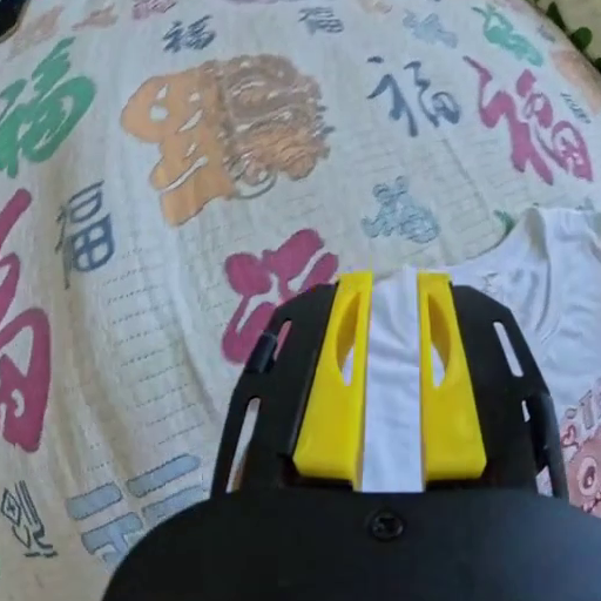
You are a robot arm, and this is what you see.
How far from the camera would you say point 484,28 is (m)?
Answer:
About 0.315 meters.
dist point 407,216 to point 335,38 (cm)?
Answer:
About 21.7 centimeters.
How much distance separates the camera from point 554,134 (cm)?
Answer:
About 28.7 centimeters.
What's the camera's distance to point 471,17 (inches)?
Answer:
About 12.5 inches.
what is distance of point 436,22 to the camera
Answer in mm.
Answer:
About 303 millimeters.
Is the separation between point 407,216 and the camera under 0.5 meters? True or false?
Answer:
True.
